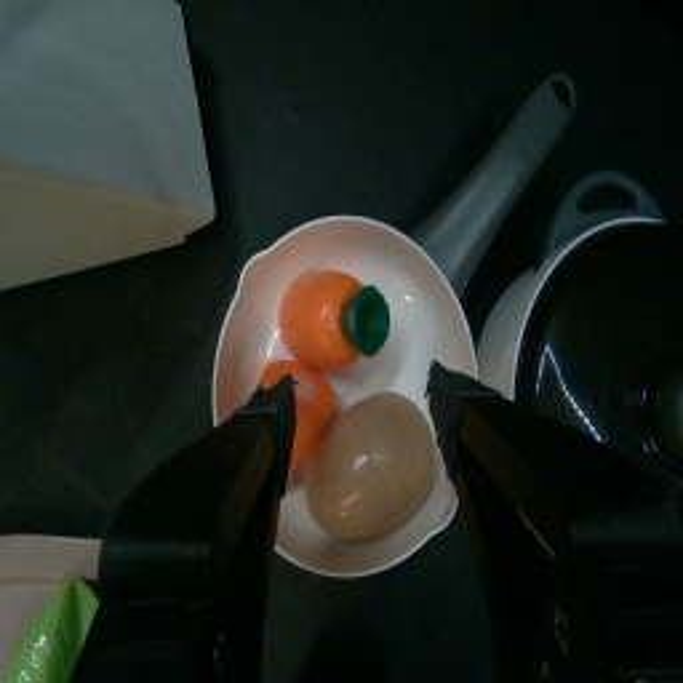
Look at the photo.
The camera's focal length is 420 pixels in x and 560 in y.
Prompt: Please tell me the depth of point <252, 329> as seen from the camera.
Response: Around 0.189 meters

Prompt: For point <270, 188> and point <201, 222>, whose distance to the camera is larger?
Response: Point <270, 188>

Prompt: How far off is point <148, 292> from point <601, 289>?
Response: Around 0.198 meters

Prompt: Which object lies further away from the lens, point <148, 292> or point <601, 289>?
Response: Point <148, 292>

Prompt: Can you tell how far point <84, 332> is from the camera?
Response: Around 0.193 meters

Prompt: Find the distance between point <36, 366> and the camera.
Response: Around 0.190 meters

